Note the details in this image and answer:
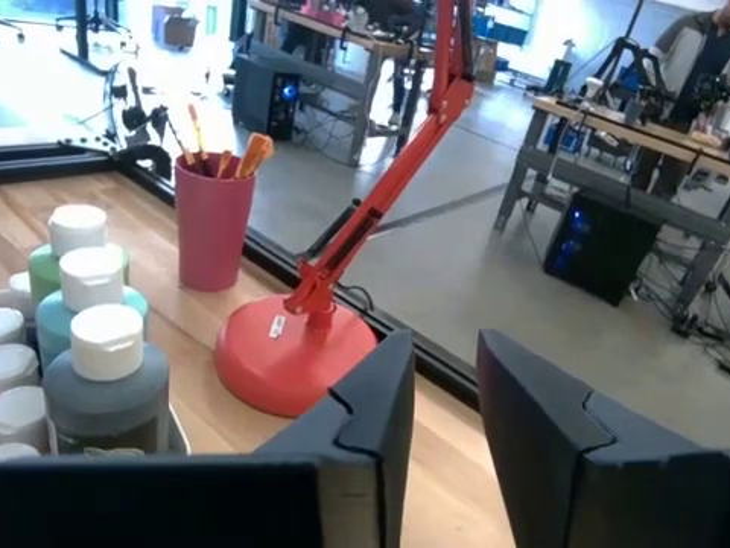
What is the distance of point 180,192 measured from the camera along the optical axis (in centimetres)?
49.1

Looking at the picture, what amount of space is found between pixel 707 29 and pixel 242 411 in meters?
3.283

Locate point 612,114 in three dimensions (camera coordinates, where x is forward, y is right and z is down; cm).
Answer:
(256.1, 134.2, -86.4)

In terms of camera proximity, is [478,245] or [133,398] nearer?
[133,398]

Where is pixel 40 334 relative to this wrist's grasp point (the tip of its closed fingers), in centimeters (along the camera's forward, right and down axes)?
(14.9, -17.9, 1.2)

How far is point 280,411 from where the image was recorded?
40.7 cm

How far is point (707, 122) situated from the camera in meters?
2.719

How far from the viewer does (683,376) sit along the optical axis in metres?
2.073

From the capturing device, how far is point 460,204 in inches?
130.68

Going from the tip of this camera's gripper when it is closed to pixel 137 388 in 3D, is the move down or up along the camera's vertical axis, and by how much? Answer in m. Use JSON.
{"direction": "down", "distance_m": 0.033}

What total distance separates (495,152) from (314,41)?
6.303 ft

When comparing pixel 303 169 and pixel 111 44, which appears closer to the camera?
pixel 303 169

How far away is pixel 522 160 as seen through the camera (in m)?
2.838

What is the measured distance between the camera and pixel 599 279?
8.197ft

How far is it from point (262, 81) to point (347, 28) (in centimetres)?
67.9

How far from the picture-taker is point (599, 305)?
248.8 centimetres

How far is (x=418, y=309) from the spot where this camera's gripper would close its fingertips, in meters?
2.040

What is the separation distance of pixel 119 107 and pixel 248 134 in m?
1.232

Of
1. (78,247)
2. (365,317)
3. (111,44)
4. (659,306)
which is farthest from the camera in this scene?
(111,44)

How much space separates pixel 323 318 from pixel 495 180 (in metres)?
3.687

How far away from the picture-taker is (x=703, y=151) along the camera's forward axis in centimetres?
231.4

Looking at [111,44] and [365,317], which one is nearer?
[365,317]

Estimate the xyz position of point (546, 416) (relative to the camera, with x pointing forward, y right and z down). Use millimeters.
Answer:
(69, 26, 20)

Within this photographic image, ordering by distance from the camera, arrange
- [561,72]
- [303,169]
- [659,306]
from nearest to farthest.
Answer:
[659,306], [303,169], [561,72]

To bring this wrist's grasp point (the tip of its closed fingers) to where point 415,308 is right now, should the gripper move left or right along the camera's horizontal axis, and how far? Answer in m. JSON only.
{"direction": "right", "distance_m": 0.203}

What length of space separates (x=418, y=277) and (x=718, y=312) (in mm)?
1749

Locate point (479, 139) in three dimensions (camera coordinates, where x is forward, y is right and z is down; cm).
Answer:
(482.2, 114.3, -133.7)
